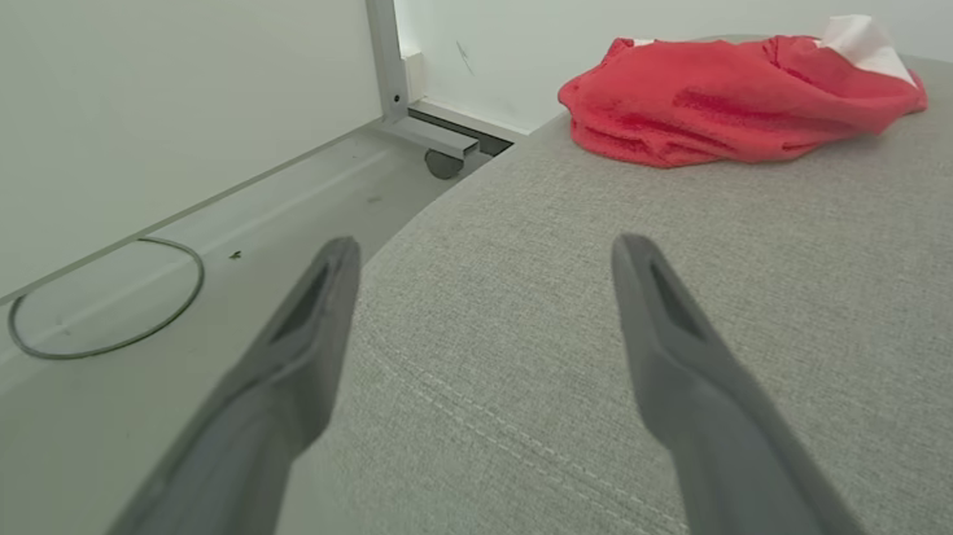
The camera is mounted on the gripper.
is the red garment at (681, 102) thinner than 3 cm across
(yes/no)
no

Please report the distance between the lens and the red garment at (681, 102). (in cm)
around 34.9 cm

